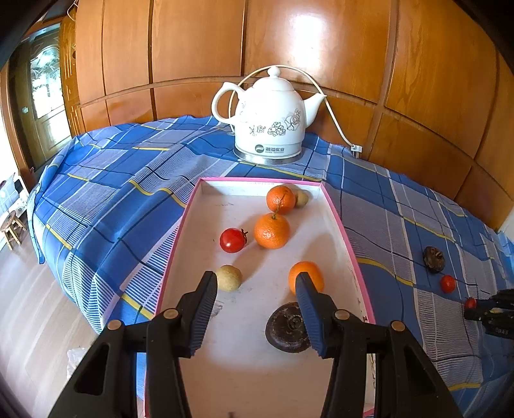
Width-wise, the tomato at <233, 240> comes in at 30 millimeters.
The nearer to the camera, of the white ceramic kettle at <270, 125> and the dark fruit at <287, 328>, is the dark fruit.
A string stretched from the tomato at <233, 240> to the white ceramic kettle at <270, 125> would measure 231 millimeters.
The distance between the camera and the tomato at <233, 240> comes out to 209 millimeters.
